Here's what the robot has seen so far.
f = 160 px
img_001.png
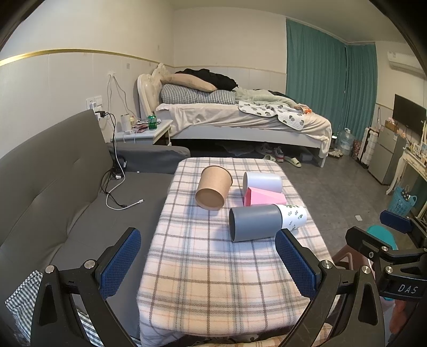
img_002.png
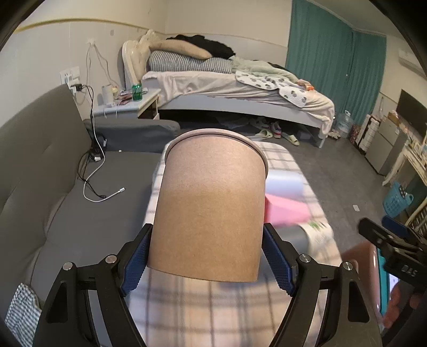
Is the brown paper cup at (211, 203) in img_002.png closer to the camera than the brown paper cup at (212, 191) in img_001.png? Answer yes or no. Yes.
